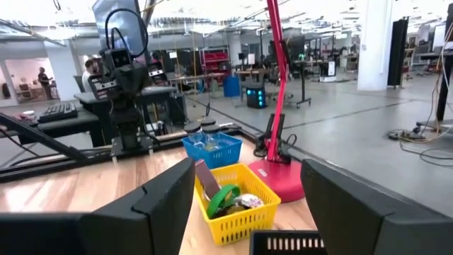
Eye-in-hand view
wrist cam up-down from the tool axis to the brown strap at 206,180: down by 18.3 centimetres
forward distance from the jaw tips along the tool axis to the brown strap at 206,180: 26.8 centimetres
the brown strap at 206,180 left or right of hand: left
